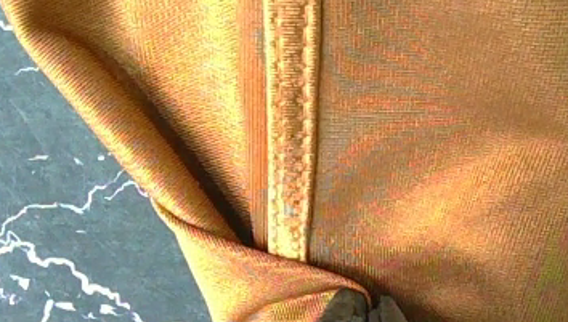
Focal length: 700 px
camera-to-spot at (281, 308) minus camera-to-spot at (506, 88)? 29 millimetres more distance.
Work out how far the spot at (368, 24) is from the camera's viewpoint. Close to 126 millimetres.
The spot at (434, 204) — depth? About 130 millimetres.
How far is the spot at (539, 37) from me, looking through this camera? Roughly 114 millimetres from the viewpoint.
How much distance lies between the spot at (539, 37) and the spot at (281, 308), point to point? I get 76 millimetres.
